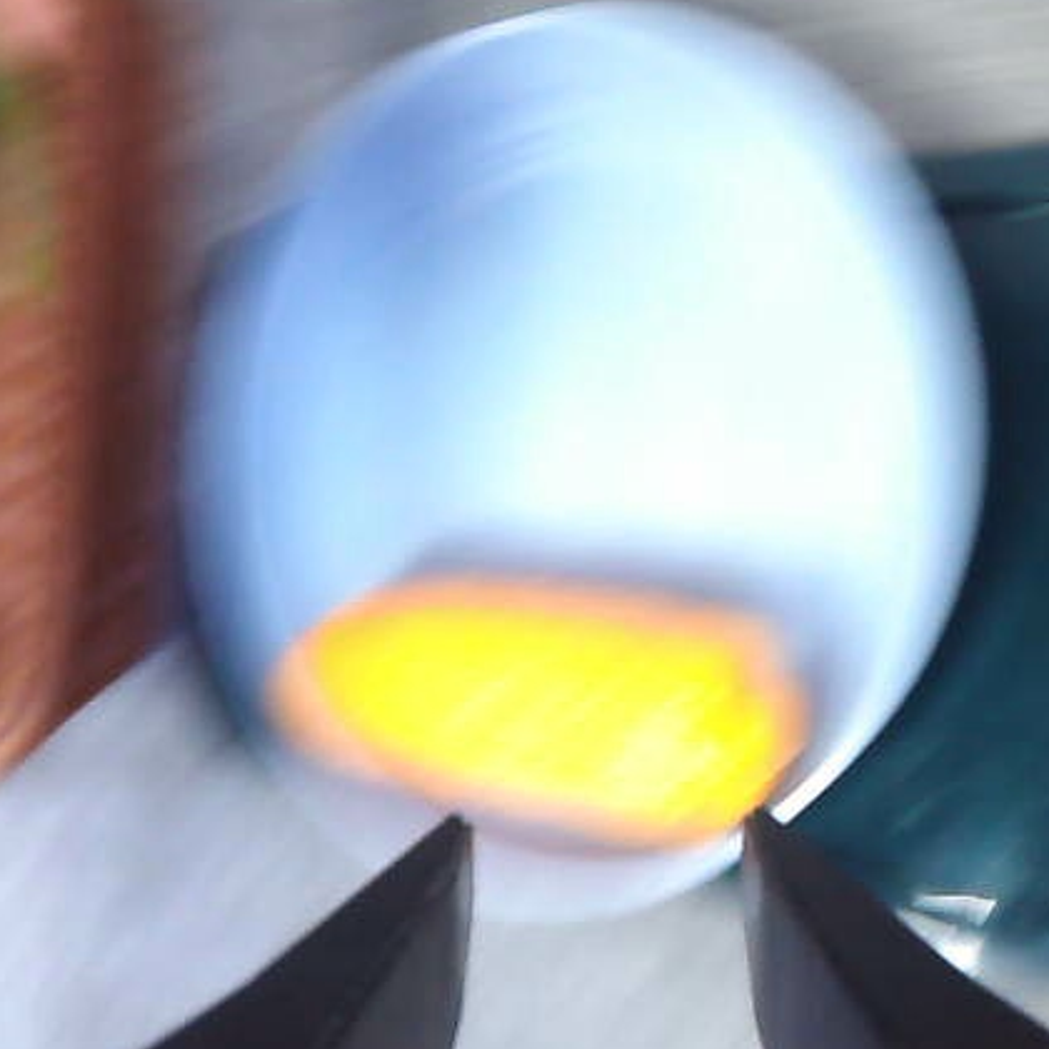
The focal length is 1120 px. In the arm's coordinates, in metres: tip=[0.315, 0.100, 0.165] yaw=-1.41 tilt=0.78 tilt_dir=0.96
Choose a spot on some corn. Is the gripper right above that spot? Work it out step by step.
Corn: pixel (548, 708)
Where the gripper would land: (981, 805)
Gap right in the picture ≈ -0.075 m
Gap up in the picture ≈ 0.018 m
Picture right, in the arm's axes = (cos(yaw), sin(yaw)) = (cos(-1.41), sin(-1.41)) = (0.160, -0.987)
Picture up, in the arm's axes = (-sin(yaw), cos(yaw)) = (0.987, 0.160)
Move = gap right × picture right + gap up × picture up = -0.075 × (0.160, -0.987) + 0.018 × (0.987, 0.160) = (0.006, 0.077) m
Goal = tip + move = (0.315, 0.100) + (0.006, 0.077) = (0.321, 0.177) m
Distance to move = √(0.006² + 0.077²) = 0.077 m
Lined up (within 0.02 m)? 0.077 ≥ 0.02, so no
